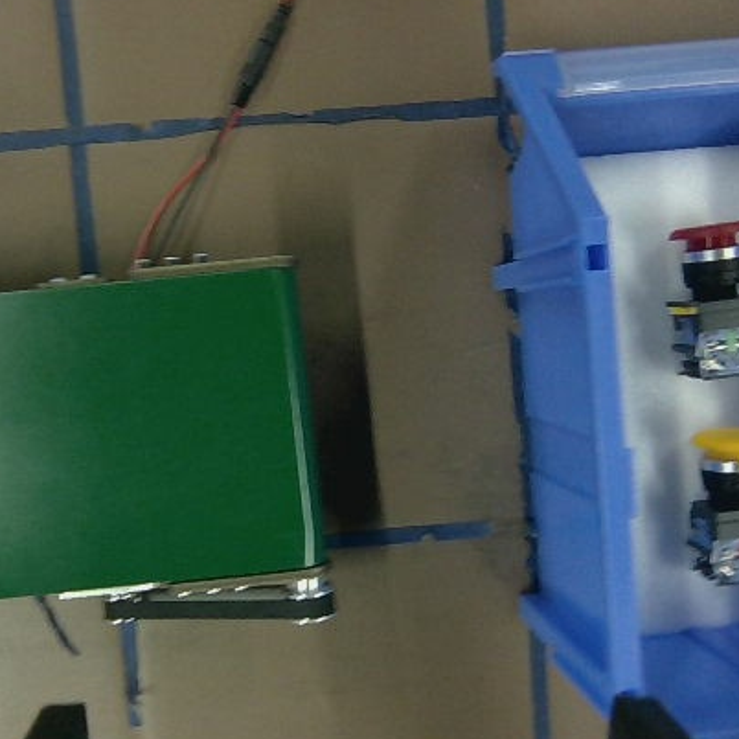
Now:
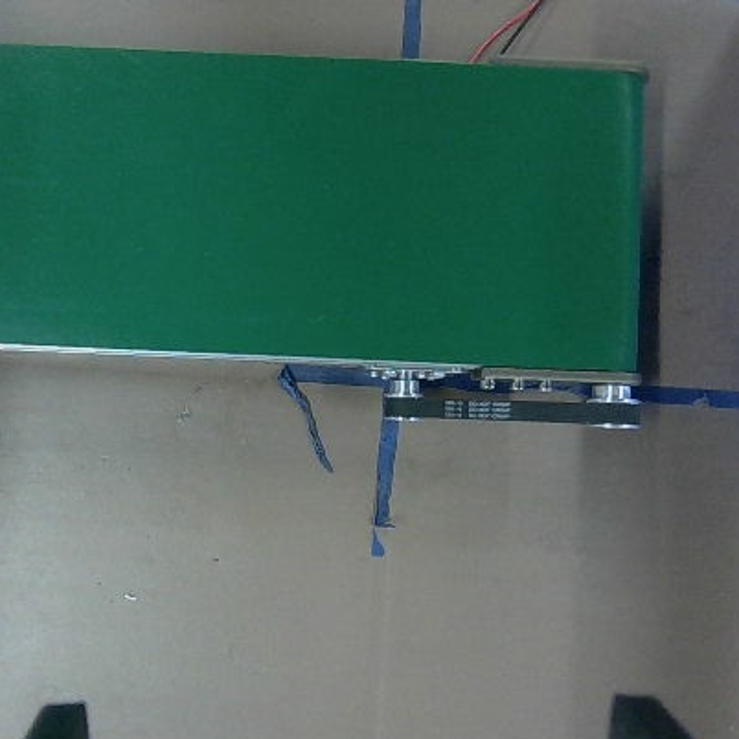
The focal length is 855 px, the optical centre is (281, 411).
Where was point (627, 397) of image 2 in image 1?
[318, 591]
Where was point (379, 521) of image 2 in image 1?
[133, 693]
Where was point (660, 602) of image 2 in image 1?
[411, 729]
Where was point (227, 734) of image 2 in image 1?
out of view
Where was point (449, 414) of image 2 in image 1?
[156, 617]
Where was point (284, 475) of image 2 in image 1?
[33, 665]
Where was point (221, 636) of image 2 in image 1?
out of view
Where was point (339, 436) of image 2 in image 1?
[80, 621]
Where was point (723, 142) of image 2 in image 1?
[421, 275]
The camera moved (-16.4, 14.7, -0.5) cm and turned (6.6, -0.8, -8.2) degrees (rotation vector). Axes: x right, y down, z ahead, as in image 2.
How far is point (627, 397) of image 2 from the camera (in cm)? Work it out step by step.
In image 1: (318, 591)
Lens distortion: small
With the camera's turn undone = (318, 591) rotated by (-6.6, 0.8, 8.2) degrees = (297, 701)
Shift in x = 297 - 627 = -330 px
Pixels from centre = 297 - 281 = 16 px
Depth = (focal length × move right - pixels from centre × move ahead) / shift = (855 × (-16.4) - 16 × (-0.5)) / (-330) = (-14022 - (-8)) / (-330) = -14014 / (-330) = 42.5 cm
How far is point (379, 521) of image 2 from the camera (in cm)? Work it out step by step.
In image 1: (133, 693)
Lens distortion: small
With the camera's turn undone = (133, 693) rotated by (-6.6, 0.8, 8.2) degrees = (91, 781)
Shift in x = 91 - 379 = -288 px
Pixels from centre = 91 - 281 = -190 px
Depth = (focal length × move right - pixels from centre × move ahead) / shift = (855 × (-16.4) - (-190) × (-0.5)) / (-288) = (-14022 - 95) / (-288) = -14117 / (-288) = 49.0 cm
